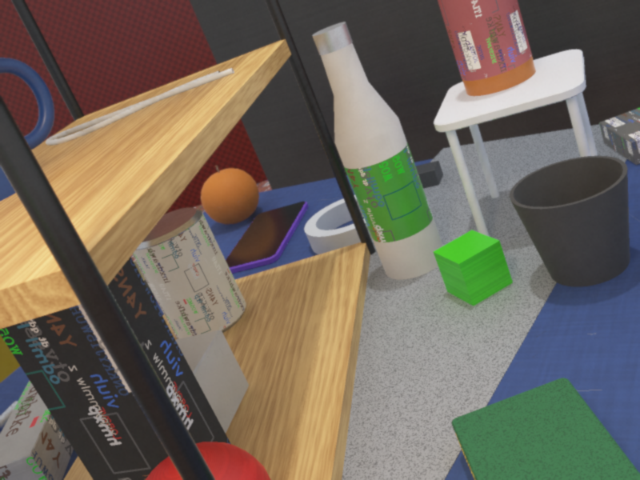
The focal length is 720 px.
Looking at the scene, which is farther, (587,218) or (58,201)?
(587,218)

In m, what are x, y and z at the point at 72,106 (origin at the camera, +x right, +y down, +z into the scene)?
(-0.244, -0.132, 0.713)

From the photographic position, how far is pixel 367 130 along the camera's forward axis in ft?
2.007

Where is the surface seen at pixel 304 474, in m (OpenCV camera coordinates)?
(-0.010, 0.147, 0.451)

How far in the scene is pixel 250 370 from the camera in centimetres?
59.2

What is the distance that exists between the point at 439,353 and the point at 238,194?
1.610 ft

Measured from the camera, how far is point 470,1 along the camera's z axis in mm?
612

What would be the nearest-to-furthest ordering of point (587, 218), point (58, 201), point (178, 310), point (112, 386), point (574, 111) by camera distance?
point (58, 201) < point (112, 386) < point (587, 218) < point (574, 111) < point (178, 310)

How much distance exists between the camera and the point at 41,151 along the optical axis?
0.593 meters

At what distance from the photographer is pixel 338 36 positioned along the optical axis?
0.595m

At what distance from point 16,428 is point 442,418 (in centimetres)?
35.7

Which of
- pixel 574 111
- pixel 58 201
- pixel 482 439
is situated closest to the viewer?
pixel 58 201

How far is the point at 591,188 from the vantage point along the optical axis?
57.3cm

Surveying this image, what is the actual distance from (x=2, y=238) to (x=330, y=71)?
0.342m

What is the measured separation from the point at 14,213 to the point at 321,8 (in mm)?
773

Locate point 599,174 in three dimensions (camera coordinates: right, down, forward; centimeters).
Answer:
(21.8, -5.1, 56.4)

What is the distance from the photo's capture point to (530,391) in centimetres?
42.6

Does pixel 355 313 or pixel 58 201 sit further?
pixel 355 313

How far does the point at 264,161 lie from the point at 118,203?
3.130 feet

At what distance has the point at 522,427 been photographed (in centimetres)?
40.2

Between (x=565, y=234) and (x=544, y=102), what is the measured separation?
0.406 ft

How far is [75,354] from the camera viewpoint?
0.447 metres

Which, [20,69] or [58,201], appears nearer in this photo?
[58,201]
